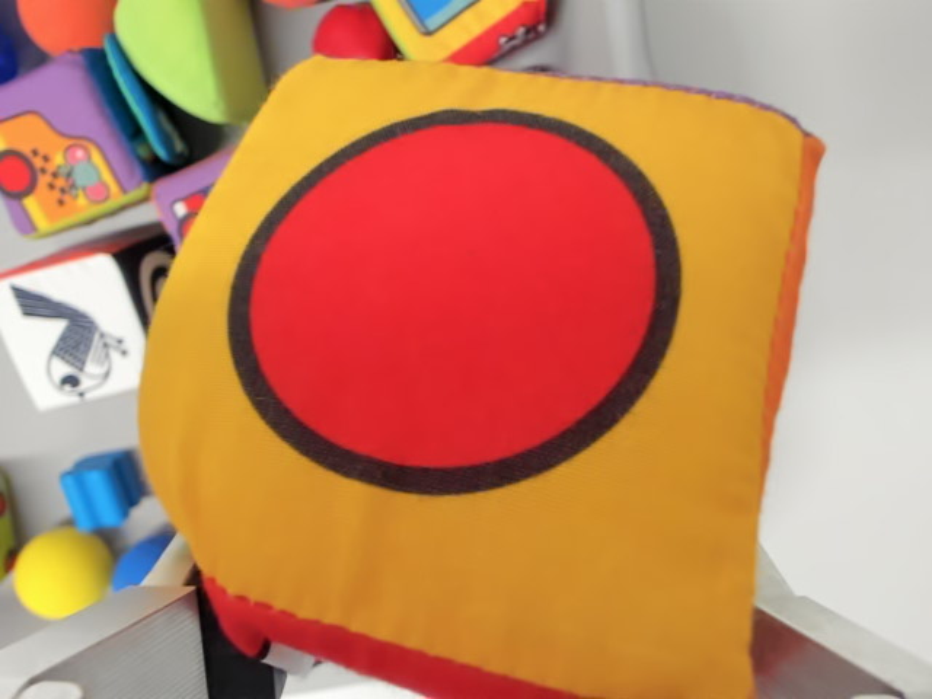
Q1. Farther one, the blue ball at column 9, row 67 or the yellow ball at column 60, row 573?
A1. yellow ball

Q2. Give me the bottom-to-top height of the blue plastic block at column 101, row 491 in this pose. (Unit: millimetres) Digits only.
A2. 33

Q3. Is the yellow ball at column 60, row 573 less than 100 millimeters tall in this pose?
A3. yes

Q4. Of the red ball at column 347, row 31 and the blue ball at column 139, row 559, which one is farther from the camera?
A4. blue ball

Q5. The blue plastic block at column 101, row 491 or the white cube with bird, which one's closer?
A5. white cube with bird

